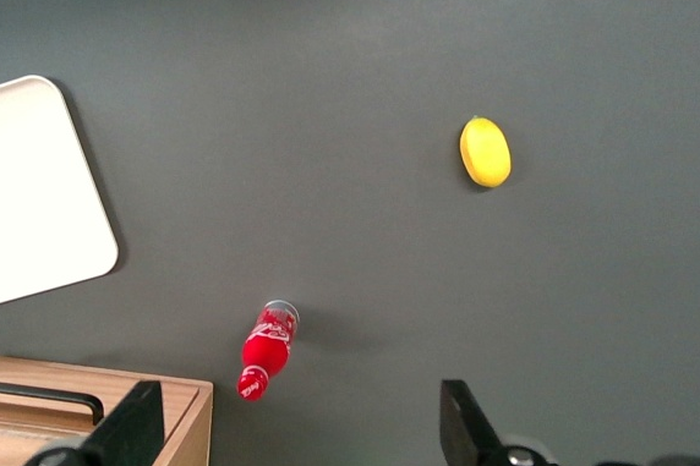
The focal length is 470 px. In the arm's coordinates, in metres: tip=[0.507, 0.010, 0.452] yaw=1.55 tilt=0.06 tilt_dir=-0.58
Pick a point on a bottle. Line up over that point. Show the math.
Bottle: at (267, 345)
Going straight down, the gripper lands at: (331, 204)
Offset right in the image ≈ -0.070 m
Offset up in the image ≈ -0.139 m
Image right, in the arm's axes = (cos(yaw), sin(yaw)) = (cos(1.55), sin(1.55)) = (0.021, 1.000)
Image up, in the arm's axes = (-sin(yaw), cos(yaw)) = (-1.000, 0.021)
Move = offset right · image right + offset up · image up = -0.070 · (0.021, 1.000) + (-0.139) · (-1.000, 0.021) = (0.138, -0.073) m
New position = tip + move = (0.507, 0.010) + (0.138, -0.073) = (0.645, -0.063) m
Length of the move = √(0.138² + (-0.073)²) = 0.156 m
Lined up before the move (within 0.02 m)? 0.156 ≥ 0.02, so no
